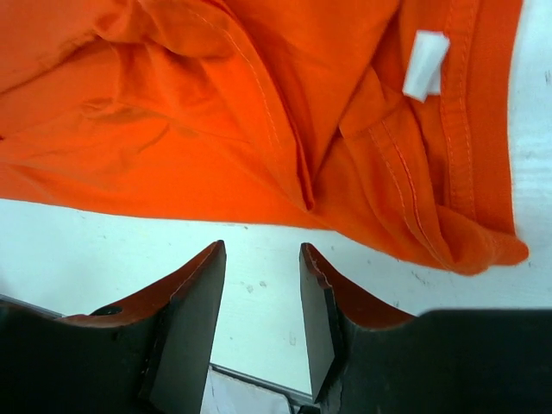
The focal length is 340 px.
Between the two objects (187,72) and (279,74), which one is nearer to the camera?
(279,74)

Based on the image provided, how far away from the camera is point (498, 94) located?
14.6 centimetres

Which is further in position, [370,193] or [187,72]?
[187,72]

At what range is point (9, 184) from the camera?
1.282ft

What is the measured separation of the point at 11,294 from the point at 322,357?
0.657 meters

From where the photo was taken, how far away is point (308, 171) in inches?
7.54

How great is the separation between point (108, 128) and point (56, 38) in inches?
2.74

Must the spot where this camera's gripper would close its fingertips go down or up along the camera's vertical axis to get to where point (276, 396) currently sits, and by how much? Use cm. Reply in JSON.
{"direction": "down", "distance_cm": 15.2}

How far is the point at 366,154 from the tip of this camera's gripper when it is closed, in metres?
0.073

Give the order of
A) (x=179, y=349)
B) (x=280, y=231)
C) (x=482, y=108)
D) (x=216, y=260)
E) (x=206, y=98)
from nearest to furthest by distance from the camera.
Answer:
(x=179, y=349)
(x=216, y=260)
(x=482, y=108)
(x=206, y=98)
(x=280, y=231)

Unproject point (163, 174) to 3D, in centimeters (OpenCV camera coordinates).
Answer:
(-8.9, -3.0, 26.6)

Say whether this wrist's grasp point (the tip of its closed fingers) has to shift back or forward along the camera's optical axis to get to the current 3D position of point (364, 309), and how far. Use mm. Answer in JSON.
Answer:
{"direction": "back", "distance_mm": 73}

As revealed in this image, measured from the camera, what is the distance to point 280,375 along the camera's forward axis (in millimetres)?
298

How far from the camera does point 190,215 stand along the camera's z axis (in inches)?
10.63

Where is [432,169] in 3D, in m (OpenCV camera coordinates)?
(0.078, -0.021, 0.168)

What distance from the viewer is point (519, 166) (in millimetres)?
155

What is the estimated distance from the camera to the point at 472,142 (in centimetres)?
15.6

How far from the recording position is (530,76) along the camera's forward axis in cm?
14.1

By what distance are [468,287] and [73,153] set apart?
0.326m

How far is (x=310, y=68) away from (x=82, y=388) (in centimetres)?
15.9

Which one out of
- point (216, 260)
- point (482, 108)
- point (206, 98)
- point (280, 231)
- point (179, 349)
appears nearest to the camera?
point (179, 349)

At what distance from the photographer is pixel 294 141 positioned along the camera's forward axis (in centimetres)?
17.9

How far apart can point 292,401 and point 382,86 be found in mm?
274

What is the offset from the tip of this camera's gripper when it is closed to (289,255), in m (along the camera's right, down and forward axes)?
(0.016, 0.014, 0.091)

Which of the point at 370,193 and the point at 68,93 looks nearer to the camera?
the point at 370,193

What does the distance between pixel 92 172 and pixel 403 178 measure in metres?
0.264

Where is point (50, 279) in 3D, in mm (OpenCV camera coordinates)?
(-308, 91, 456)
